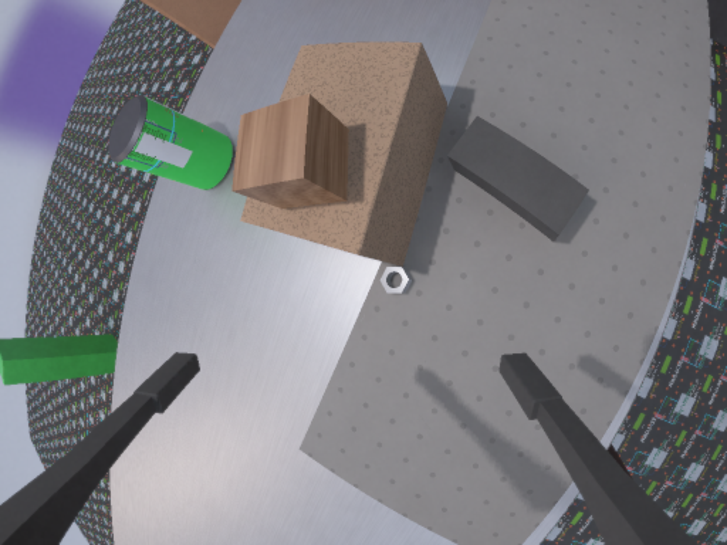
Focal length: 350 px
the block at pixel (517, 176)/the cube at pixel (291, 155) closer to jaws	the cube
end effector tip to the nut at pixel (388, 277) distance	158 millimeters
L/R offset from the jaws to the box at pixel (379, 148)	right: 12 millimeters
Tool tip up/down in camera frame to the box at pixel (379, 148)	up
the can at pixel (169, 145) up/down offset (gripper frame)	up: 102 millimeters
